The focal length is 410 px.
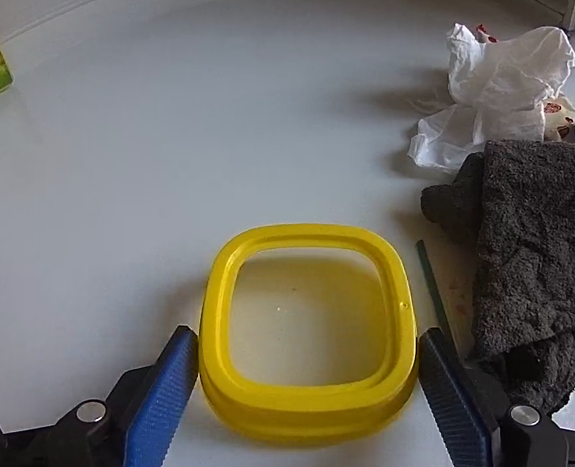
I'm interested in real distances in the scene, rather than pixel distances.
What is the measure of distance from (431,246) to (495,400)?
0.083 metres

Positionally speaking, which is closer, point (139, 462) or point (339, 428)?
point (139, 462)

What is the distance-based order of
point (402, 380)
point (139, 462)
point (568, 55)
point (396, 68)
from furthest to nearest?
point (396, 68) → point (568, 55) → point (402, 380) → point (139, 462)

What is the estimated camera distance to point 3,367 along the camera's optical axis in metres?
0.134

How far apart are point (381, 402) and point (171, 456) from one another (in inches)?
2.75

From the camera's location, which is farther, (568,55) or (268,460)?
(568,55)

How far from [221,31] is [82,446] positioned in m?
0.315

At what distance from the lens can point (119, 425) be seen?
73 mm

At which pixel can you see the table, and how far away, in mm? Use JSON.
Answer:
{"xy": [111, 159], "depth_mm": 208}

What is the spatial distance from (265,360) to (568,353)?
0.100m

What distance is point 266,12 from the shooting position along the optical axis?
1.046ft

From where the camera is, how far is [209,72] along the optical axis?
0.257 m

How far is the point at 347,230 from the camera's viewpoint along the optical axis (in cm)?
13.1

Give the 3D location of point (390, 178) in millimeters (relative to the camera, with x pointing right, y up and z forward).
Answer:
(46, 25, 177)

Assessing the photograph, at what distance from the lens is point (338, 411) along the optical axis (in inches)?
3.74

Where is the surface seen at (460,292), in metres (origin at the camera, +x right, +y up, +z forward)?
(0.064, -0.022, 0.139)

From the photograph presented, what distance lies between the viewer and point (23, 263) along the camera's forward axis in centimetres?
16.8

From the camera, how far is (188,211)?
0.579 feet
